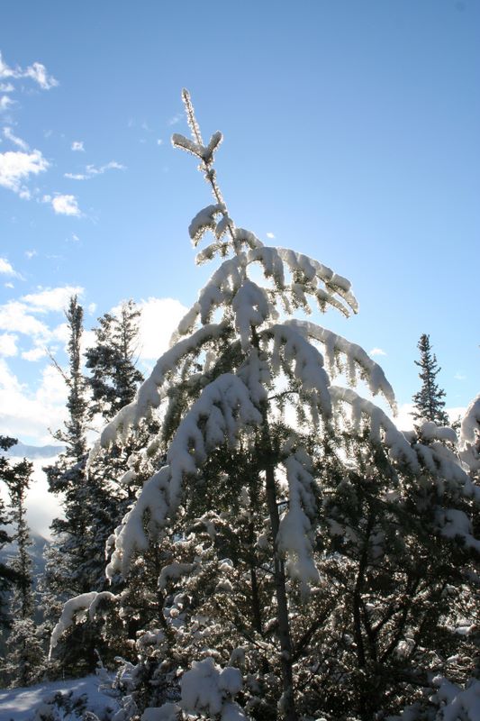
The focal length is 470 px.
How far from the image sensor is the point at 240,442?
527 centimetres

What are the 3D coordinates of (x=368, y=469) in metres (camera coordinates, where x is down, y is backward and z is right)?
(1.32, -5.69, 1.56)

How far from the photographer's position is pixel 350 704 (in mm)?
5531

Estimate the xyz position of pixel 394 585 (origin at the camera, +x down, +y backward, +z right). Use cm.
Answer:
(297, -620, 205)

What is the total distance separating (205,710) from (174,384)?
3.26 metres

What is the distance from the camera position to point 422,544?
567 centimetres

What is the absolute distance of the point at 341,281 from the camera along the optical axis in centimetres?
572

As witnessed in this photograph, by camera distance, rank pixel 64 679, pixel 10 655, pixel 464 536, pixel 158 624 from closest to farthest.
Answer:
pixel 464 536
pixel 158 624
pixel 64 679
pixel 10 655

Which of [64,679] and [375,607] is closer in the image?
[375,607]

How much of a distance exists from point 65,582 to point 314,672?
56.0ft

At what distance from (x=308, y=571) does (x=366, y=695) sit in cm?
247

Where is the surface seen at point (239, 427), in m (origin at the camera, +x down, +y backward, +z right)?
(0.70, -4.88, -0.01)

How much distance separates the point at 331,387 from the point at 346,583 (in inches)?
107

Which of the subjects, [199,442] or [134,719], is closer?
[199,442]

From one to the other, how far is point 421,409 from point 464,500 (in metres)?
26.4

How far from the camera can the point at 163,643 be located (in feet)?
20.9

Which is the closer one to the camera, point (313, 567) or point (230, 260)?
point (313, 567)

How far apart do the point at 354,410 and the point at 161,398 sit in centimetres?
228

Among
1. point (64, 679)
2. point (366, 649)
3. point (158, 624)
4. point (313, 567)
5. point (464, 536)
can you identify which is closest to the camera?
point (313, 567)

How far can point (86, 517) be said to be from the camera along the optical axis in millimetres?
18953

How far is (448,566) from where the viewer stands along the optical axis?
5.58m

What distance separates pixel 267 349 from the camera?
230 inches

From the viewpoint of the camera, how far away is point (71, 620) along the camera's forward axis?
20.6ft
